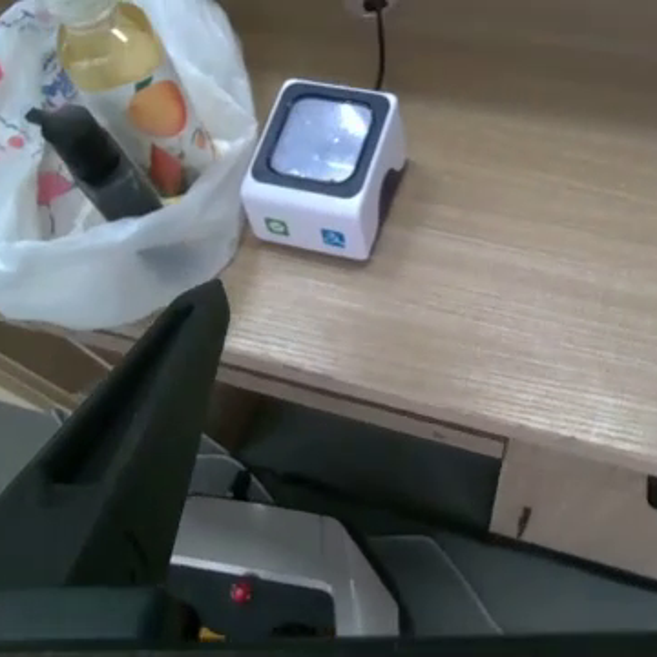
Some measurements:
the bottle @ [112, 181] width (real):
0.03 m
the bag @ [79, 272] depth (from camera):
0.38 m
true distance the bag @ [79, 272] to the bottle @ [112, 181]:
0.06 m
